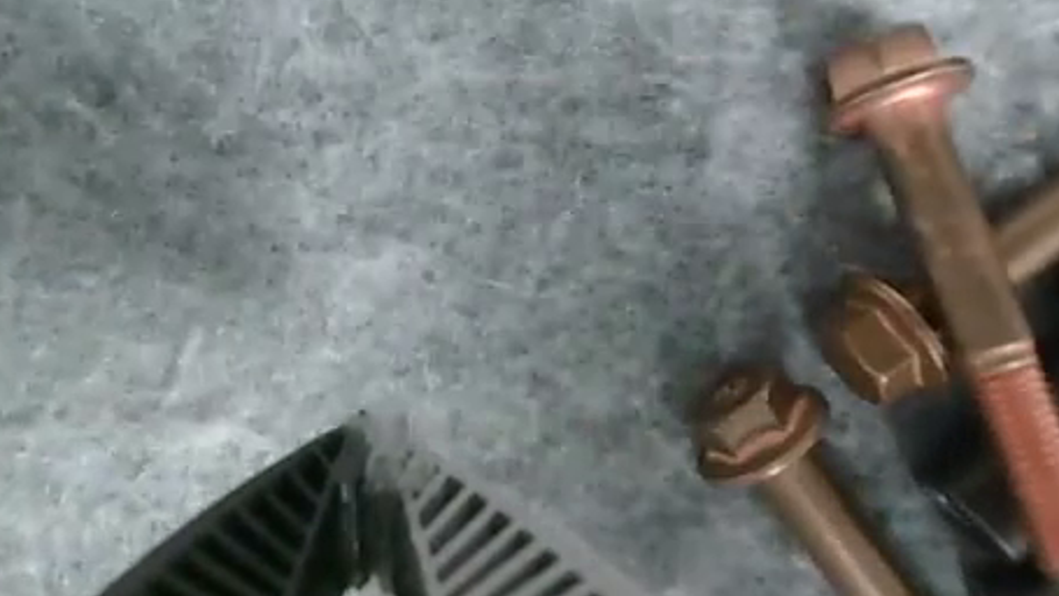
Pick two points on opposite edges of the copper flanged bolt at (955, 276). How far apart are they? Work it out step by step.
Actual size ≈ 7.2 cm
Opposite edges: (884, 38), (1043, 571)
Size in the image = √((1043 - 884)² + (571 - 38)²) = 556 px
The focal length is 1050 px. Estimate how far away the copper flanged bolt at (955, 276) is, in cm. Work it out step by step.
Depth = focal length × actual size / size in the image = 1050 × 7.2 / 556 = 13.6 cm
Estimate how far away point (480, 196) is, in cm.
15.6
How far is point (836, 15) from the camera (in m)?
0.153
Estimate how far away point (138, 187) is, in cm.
15.7
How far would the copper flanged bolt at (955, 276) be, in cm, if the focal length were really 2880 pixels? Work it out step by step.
Depth = focal length × actual size / size in the image = 2880 × 7.2 / 556 = 37.3 cm
